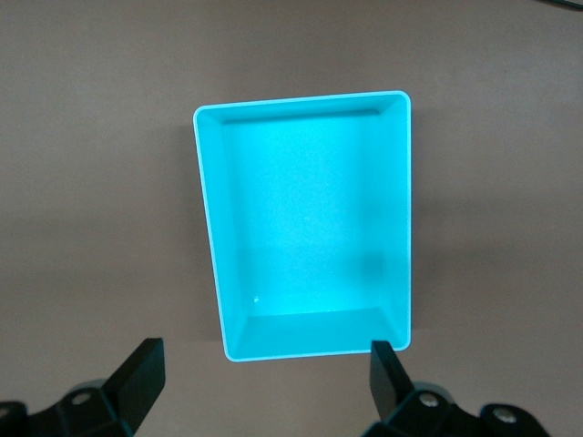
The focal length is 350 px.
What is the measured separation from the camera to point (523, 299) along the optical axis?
476mm

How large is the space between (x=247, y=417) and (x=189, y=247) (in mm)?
271

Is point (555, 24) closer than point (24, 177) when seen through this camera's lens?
Yes

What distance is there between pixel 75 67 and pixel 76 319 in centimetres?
32.8

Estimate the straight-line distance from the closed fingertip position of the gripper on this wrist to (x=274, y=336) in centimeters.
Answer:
28.4

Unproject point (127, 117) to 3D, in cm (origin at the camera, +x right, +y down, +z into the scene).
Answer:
(-20.3, -12.4, 42.6)

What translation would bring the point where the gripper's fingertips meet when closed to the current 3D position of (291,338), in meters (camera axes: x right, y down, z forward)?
(0.009, 0.085, 0.266)

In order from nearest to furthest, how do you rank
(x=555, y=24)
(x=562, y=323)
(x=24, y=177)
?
(x=555, y=24) < (x=24, y=177) < (x=562, y=323)

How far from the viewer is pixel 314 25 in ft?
1.324

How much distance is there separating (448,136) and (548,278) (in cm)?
24.0

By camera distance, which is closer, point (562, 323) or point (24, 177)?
point (24, 177)

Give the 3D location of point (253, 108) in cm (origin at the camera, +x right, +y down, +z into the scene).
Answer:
(-4.1, -11.5, 36.4)

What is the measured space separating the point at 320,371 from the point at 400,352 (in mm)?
117

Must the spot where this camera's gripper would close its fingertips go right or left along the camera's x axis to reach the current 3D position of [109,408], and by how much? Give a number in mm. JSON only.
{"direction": "left", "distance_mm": 45}

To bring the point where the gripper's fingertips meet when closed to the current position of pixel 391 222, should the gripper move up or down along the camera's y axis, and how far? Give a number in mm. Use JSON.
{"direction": "up", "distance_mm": 57}

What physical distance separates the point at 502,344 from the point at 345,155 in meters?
0.347

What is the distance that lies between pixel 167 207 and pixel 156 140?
0.083 metres

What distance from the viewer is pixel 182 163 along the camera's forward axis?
0.438 m

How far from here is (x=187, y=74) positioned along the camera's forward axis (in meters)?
0.415

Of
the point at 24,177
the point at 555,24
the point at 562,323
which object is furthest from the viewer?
the point at 562,323

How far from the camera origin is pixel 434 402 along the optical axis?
103 mm

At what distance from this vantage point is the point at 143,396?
12.9 centimetres

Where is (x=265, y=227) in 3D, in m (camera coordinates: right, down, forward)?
(-0.036, 0.009, 0.455)

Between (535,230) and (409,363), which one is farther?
(409,363)

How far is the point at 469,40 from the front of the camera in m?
0.406

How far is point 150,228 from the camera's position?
1.496ft

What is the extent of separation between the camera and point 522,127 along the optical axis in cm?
42.6
